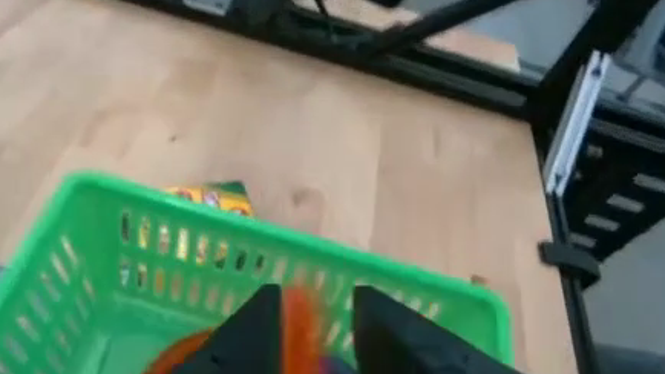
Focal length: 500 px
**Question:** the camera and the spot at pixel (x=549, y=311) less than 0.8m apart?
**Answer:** yes

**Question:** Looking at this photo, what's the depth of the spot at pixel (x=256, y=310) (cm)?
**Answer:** 8.8cm

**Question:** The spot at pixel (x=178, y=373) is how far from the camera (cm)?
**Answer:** 6.3cm

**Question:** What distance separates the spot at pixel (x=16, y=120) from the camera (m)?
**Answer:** 0.414m

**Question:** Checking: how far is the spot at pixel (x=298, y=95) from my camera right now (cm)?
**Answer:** 54.4cm

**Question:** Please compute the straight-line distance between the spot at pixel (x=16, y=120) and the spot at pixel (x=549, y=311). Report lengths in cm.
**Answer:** 50.2cm

